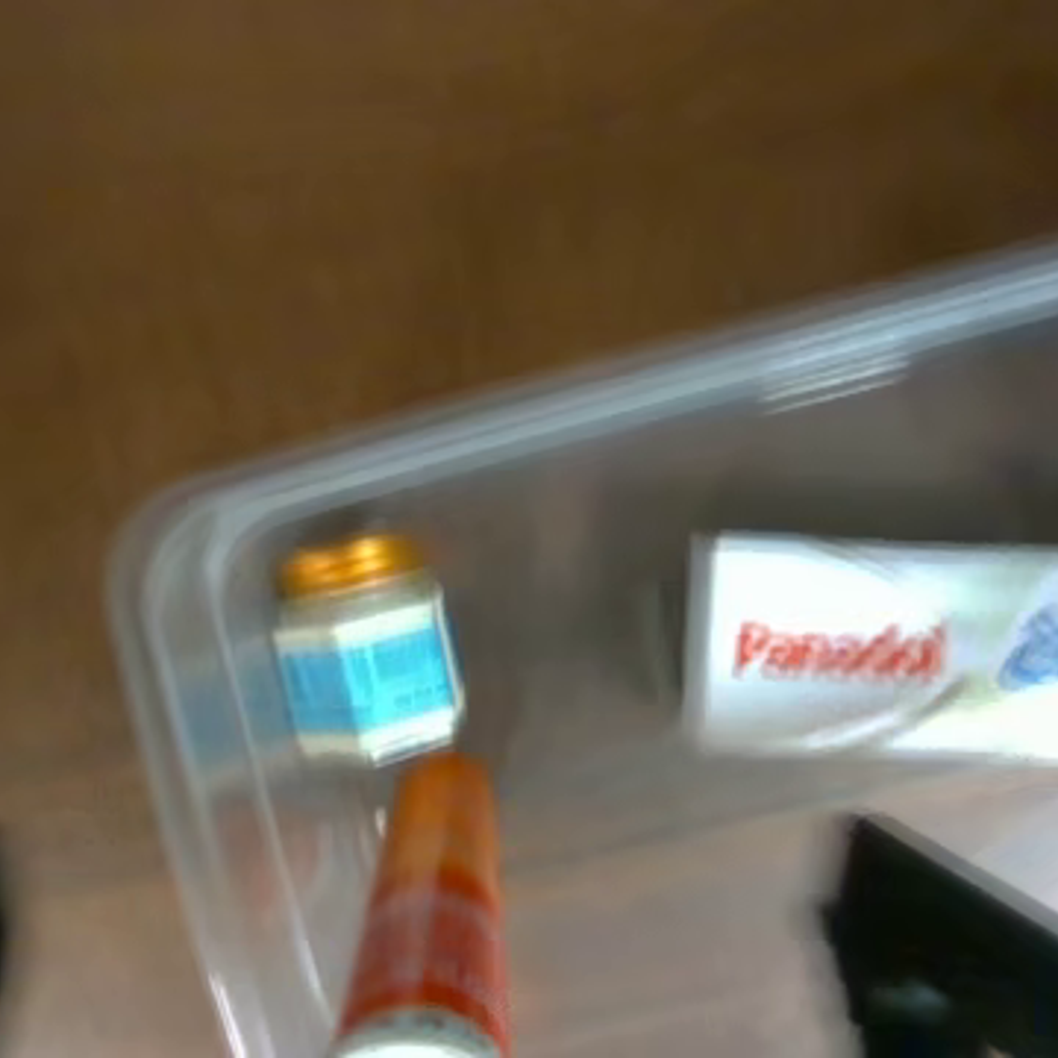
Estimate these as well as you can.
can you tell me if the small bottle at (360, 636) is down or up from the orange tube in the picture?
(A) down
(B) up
B
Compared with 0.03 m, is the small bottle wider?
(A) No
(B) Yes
B
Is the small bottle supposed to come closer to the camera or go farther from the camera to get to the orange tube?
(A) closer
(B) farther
A
